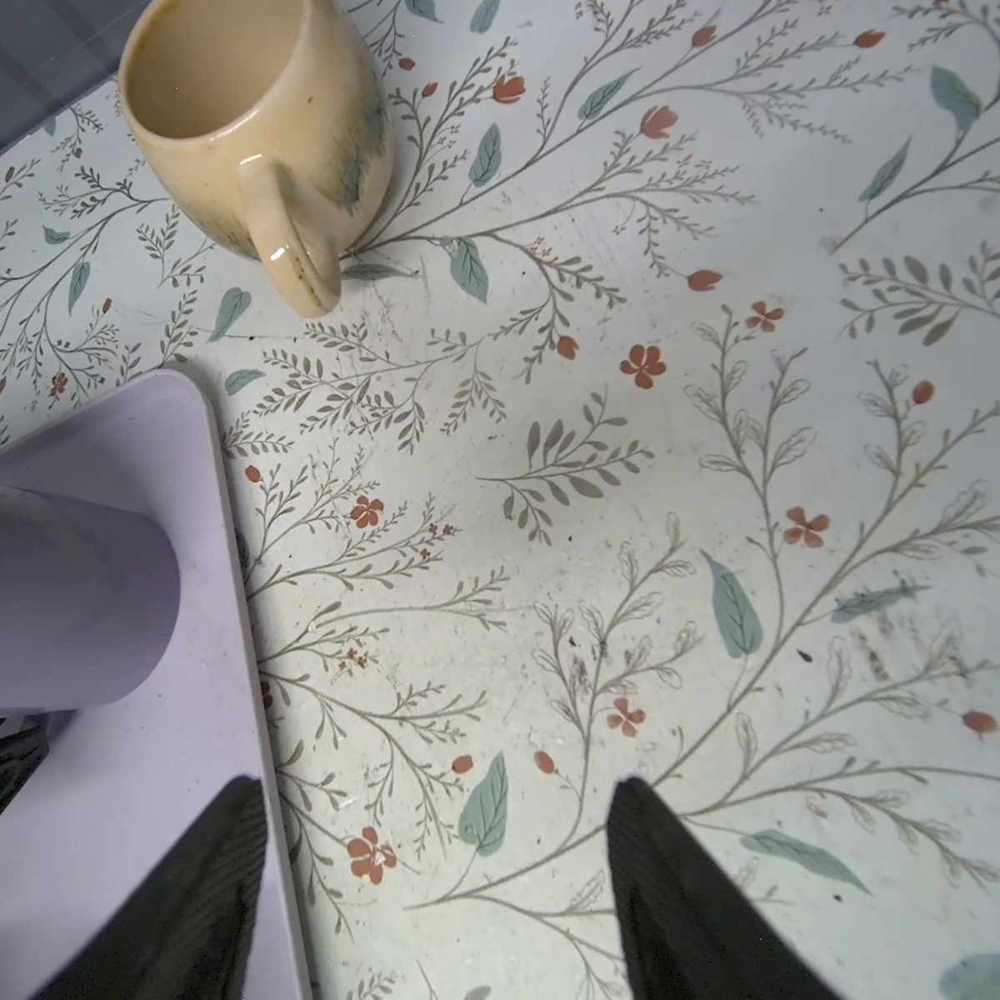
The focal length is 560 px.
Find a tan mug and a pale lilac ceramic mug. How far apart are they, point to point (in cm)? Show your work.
Tan mug: at (286, 175), depth: about 20.5 cm
Pale lilac ceramic mug: at (2, 595), depth: about 19.4 cm
Offset in the image plane: about 17.1 cm
Depth offset = 20.5 - 19.4 = 1.1 cm
Total distance = sqrt(offset in the image plane^2 + depth offset^2) = sqrt(17.1^2 + 1.1^2) = 17.1 cm
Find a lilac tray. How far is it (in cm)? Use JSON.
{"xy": [142, 758], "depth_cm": 25.1}
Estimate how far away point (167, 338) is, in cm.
30.5
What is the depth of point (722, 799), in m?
0.184
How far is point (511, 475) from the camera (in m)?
0.229
